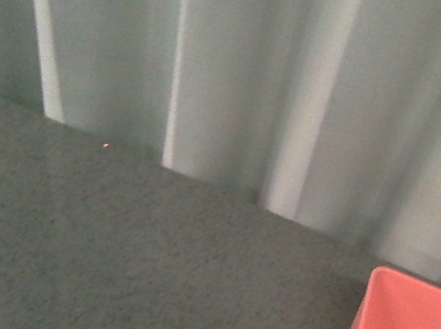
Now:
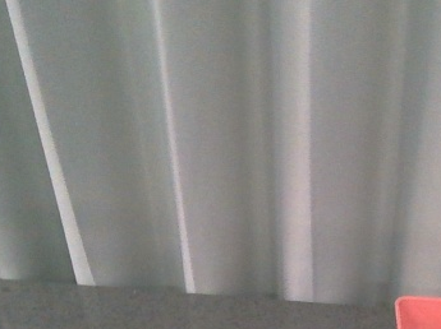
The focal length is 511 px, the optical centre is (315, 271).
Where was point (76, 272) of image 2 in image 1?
[45, 100]
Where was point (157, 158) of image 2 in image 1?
[164, 2]
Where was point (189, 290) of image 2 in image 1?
[166, 163]
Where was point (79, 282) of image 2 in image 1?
[47, 114]
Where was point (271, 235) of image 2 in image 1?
[270, 134]
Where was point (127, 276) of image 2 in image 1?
[101, 123]
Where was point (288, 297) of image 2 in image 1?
[268, 206]
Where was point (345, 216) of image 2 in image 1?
[356, 143]
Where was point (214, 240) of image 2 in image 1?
[205, 119]
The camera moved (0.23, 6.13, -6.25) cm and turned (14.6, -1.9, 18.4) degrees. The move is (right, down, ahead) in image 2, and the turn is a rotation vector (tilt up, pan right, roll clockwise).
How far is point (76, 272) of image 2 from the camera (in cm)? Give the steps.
Match in image 1: (45, 100)
Lens distortion: small
With the camera's turn undone = (45, 100) rotated by (-14.6, 1.9, -18.4) degrees = (56, 321)
Shift in y = 321 - 272 = 49 px
Pixels from centre = 321 - 271 = 50 px
Depth = (focal length * move down - pixels from centre * move ahead) / shift = (511 * 6.13 - 50 * (-6.25)) / 49 = (3132.43 - (-312.5)) / 49 = 3444.93 / 49 = 70.3 cm
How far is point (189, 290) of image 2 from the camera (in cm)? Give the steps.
Match in image 1: (166, 163)
Lens distortion: small
With the camera's turn undone = (166, 163) rotated by (-14.6, 1.9, -18.4) degrees = (180, 342)
Shift in y = 342 - 290 = 52 px
Pixels from centre = 342 - 271 = 71 px
Depth = (focal length * move down - pixels from centre * move ahead) / shift = (511 * 6.13 - 71 * (-6.25)) / 52 = (3132.43 - (-443.75)) / 52 = 3576.18 / 52 = 68.8 cm
